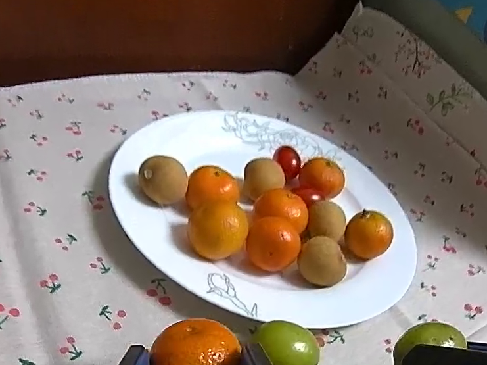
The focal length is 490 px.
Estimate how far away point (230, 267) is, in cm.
26.8
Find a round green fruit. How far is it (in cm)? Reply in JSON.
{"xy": [290, 346], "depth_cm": 21.4}
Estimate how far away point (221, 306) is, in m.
0.24
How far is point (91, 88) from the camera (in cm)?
38.8
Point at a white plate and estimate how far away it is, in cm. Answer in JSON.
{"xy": [229, 141], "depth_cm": 36.1}
